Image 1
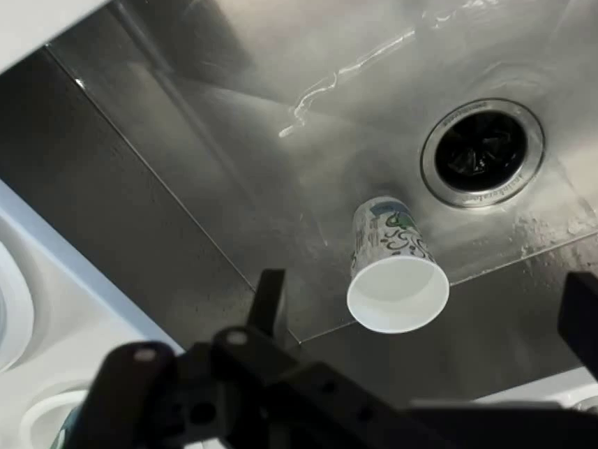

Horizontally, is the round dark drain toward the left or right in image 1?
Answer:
right
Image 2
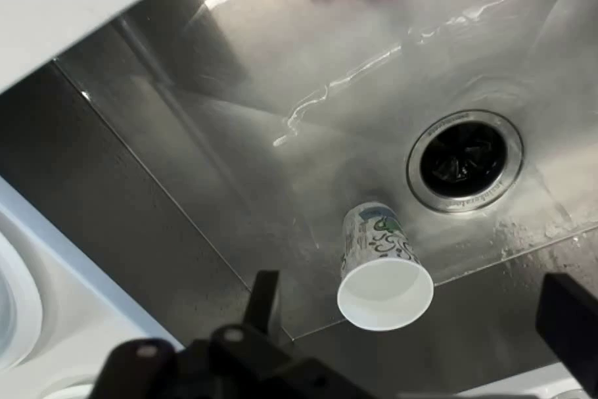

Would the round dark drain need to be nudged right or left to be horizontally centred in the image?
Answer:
left
